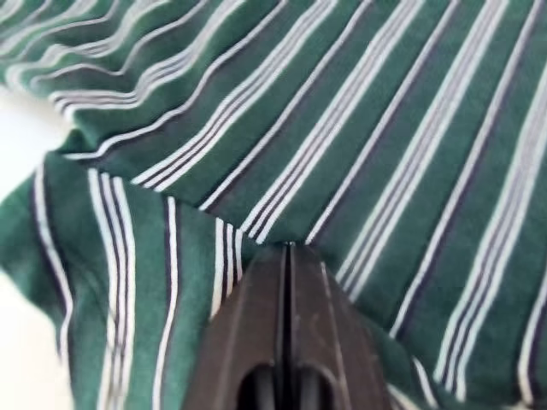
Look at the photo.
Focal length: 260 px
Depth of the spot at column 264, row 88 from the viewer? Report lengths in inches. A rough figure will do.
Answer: The depth is 4 in.
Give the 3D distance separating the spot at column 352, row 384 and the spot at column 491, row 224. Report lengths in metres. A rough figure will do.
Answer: About 0.08 m.
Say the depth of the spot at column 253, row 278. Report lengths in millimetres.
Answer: Roughly 70 mm from the viewpoint.
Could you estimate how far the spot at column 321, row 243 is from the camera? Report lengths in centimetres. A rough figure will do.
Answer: Approximately 9 cm.
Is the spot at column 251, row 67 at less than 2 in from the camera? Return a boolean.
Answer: False
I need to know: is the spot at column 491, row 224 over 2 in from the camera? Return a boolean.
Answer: True
